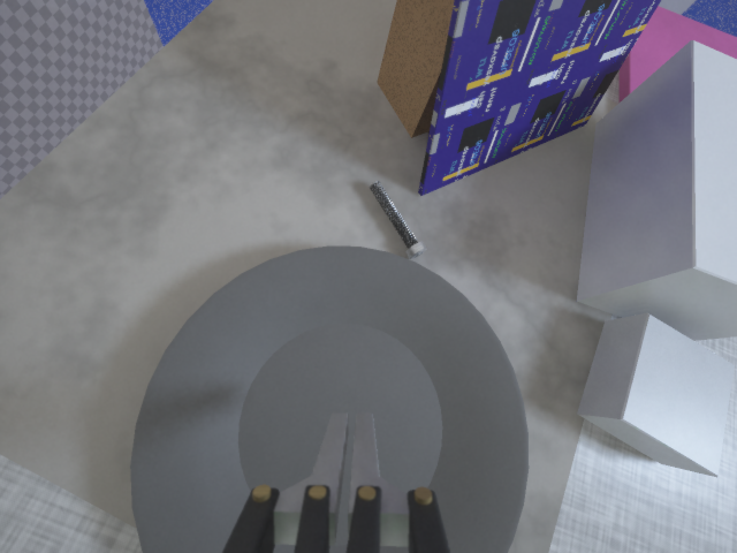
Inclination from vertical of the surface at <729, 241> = 90°
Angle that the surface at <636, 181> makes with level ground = 90°
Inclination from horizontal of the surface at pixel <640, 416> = 0°
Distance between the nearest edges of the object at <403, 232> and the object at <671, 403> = 12.6 cm
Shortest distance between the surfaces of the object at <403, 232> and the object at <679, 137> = 10.7 cm
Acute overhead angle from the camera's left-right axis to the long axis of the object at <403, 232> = 59°
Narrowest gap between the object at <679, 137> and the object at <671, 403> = 0.7 cm
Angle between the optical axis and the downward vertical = 19°
